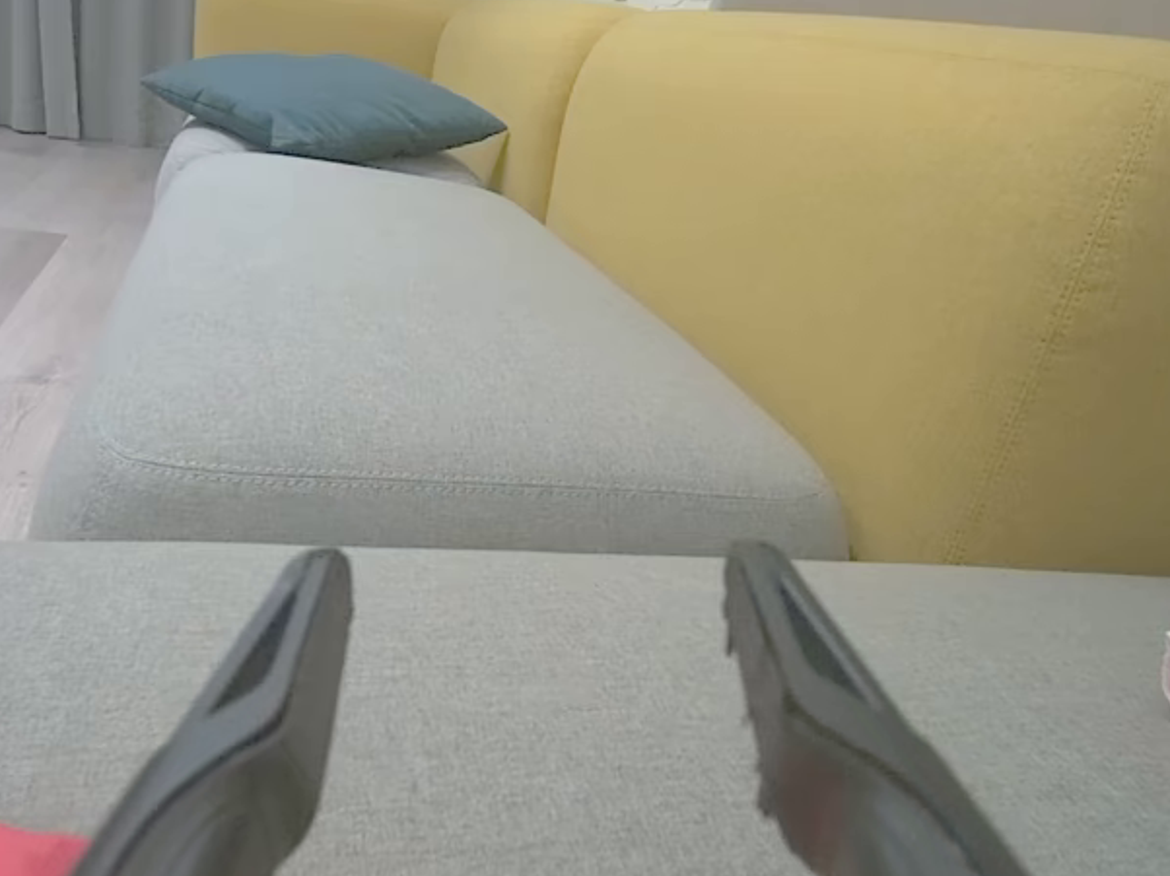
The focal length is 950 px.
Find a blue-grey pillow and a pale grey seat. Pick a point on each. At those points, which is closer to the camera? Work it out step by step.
Blue-grey pillow: at (344, 107), depth: about 156.8 cm
Pale grey seat: at (543, 855), depth: about 27.0 cm
Compare the depths: 27.0 < 156.8
Closer: pale grey seat
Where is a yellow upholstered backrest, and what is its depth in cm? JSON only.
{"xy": [1009, 243], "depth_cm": 63.1}
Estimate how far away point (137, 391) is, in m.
0.612
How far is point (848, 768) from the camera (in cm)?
7.5
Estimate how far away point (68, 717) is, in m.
0.292
